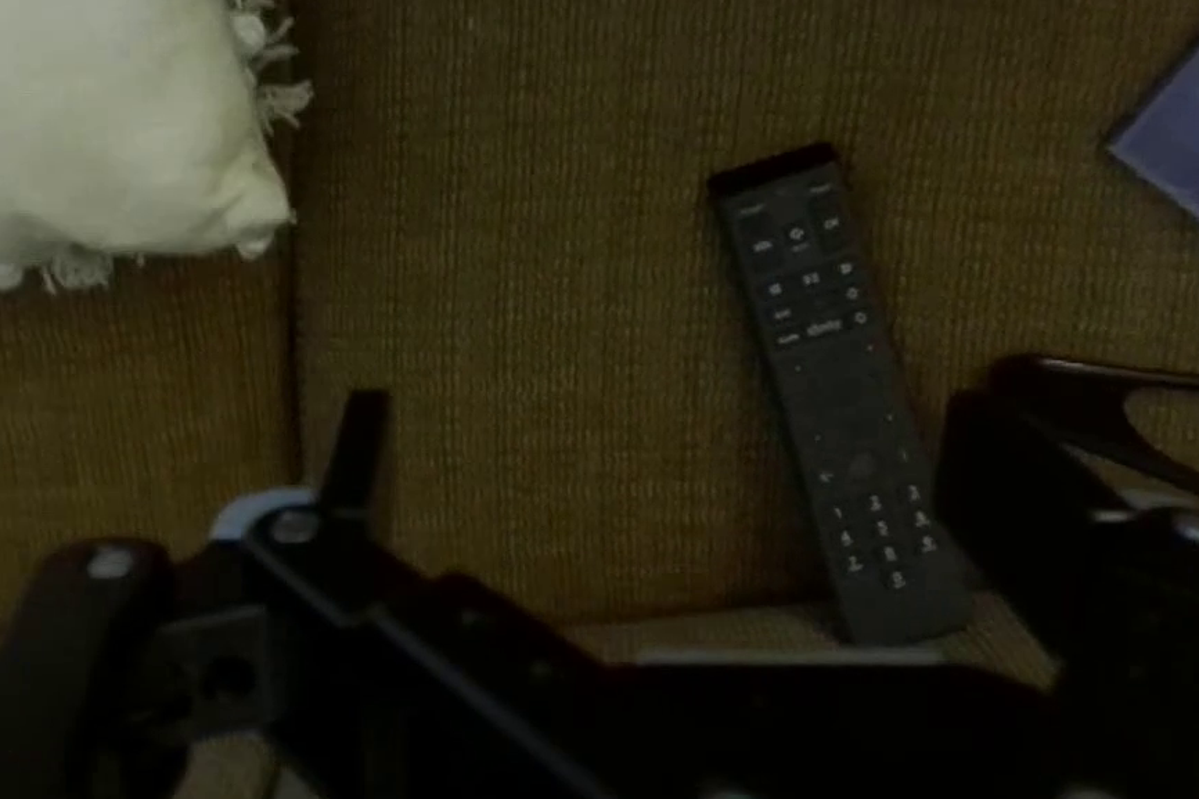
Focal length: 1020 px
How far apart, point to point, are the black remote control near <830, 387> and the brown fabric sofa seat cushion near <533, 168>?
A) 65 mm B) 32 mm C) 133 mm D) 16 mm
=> C
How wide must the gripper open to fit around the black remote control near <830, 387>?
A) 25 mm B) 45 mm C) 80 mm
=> B
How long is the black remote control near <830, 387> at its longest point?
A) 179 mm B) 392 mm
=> A
